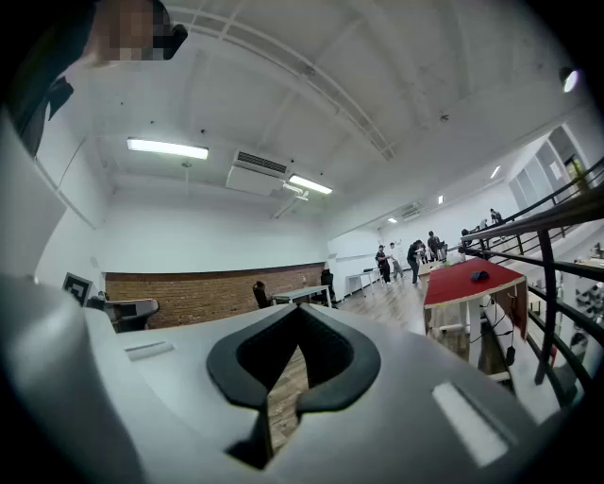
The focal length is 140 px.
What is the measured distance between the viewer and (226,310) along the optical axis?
2.244 metres

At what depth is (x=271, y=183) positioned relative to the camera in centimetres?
226.9

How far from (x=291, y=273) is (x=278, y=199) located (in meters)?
1.775

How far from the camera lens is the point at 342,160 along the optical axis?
277.5 centimetres

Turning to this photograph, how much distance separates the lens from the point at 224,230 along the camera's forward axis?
2617 mm

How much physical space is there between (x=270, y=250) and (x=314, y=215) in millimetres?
1899

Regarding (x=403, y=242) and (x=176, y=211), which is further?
(x=403, y=242)

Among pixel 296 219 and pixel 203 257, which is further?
pixel 296 219

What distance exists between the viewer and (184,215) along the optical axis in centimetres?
220.7

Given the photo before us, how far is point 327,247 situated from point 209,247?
119.41 inches

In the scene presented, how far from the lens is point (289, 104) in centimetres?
157.6

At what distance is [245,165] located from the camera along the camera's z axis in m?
1.832

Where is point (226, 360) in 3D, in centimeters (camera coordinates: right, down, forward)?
(-3.3, 5.4, 4.6)

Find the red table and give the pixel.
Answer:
(472,281)

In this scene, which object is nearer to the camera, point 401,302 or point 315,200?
point 401,302

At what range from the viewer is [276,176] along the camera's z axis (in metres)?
2.177

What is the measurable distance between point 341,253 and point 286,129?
134.00 inches

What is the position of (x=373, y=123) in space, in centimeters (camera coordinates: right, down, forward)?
(117.7, -185.2, 186.5)
